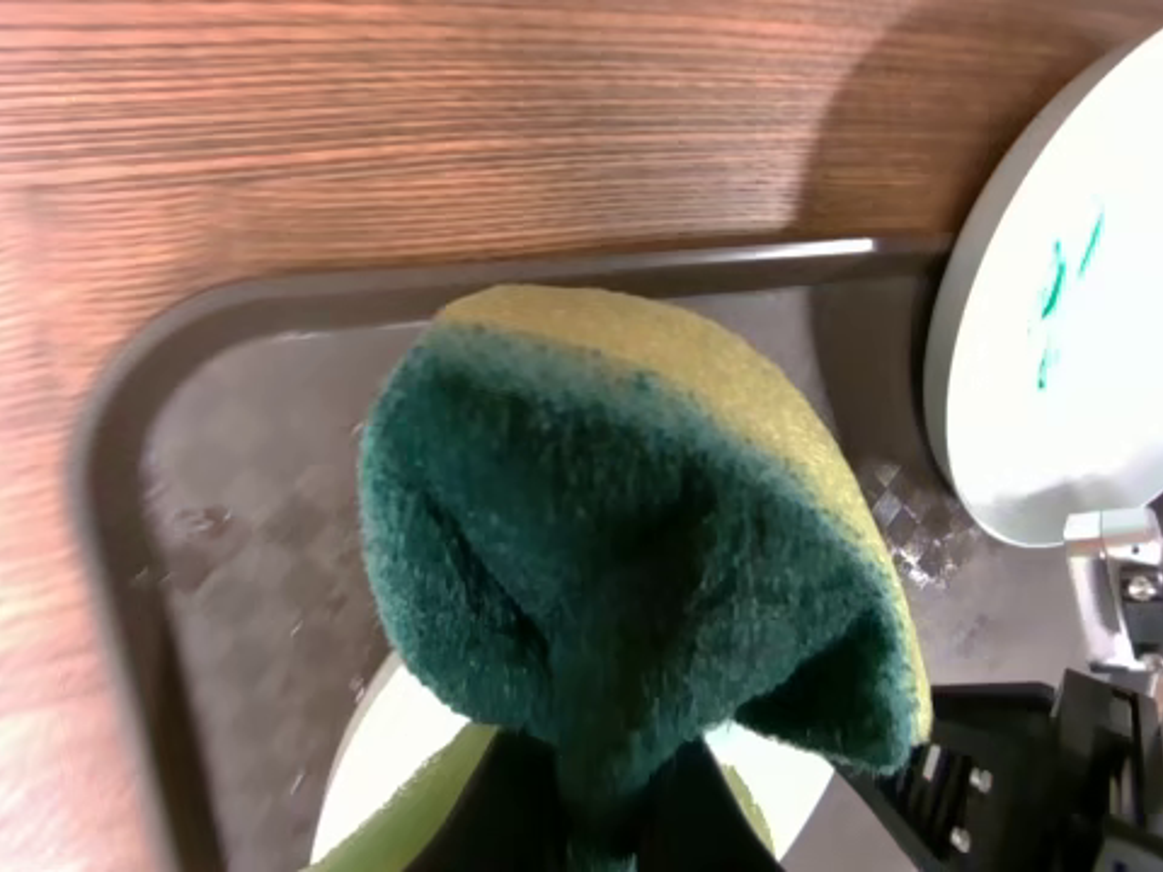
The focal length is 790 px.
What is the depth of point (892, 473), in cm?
28.0
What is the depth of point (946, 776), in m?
0.254
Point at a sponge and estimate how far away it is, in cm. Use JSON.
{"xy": [636, 584], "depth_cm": 7.3}
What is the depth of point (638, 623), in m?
0.072
